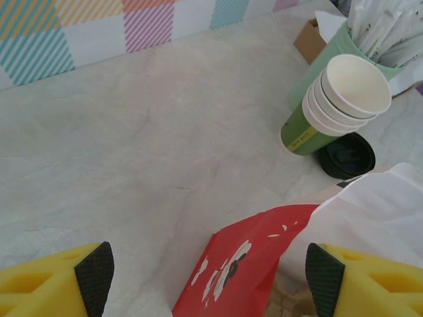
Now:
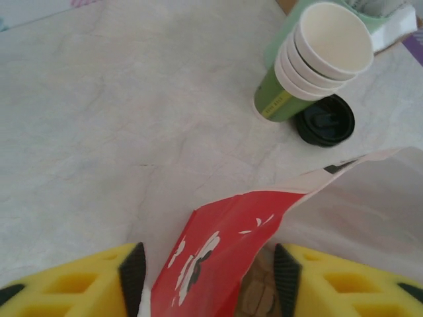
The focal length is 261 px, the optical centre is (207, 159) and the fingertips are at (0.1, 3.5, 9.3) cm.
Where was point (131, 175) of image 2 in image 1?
[170, 196]
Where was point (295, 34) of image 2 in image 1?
[321, 78]
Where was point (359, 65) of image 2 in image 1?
[379, 107]
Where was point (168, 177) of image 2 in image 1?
[203, 200]
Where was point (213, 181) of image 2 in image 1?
[243, 207]
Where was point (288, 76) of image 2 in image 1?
[315, 113]
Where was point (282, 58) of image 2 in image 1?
[309, 98]
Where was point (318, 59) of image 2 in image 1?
[342, 100]
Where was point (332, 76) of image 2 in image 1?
[355, 115]
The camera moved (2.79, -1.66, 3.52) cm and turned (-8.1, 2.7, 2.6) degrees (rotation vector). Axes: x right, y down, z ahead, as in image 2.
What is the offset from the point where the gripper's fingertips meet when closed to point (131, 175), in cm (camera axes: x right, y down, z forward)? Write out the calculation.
In image 1: (170, 196)
Lens distortion: small
With the camera's turn undone = (170, 196) rotated by (8.1, -2.7, -2.6) degrees = (159, 161)
Parallax in x = 159 - 131 = 28 px
Pixels from centre = 159 - 207 = -48 px
Depth = (focal length * move right - pixels from centre * move ahead) / parallax = (261 * 2.79 - (-48) * 3.52) / 28 = (728.19 - (-168.96)) / 28 = 897.15 / 28 = 32.0 cm
Right of the camera = (x - centre x) * depth / focal length = (131 - 207) * 32.0 / 261 = -9.3 cm
Down from the camera = (y - centre y) * depth / focal length = (175 - 159) * 32.0 / 261 = 2.0 cm
From the fingertips = (right, down, depth) - fingertips = (-9.3, 2.0, 32.0) - (0.1, 3.5, 9.3) = (-9.4, -1.5, 22.7) cm
If I closed now, would that point be between the fingertips? no
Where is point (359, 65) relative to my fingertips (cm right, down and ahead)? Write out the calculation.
In image 1: (379, 107)
Lens distortion: small
With the camera's turn undone = (379, 107) rotated by (8.1, -2.7, -2.6) degrees = (365, 62)
Parallax in x = 365 - 359 = 6 px, too small to triangulate
Depth: about 26.6 cm
Right of the camera: about 15.7 cm
Down from the camera: about -9.7 cm
From the fingertips = (right, down, depth) - fingertips = (15.7, -9.7, 26.6) - (0.1, 3.5, 9.3) = (15.6, -13.2, 17.3) cm
If I closed now, would that point be between the fingertips? no
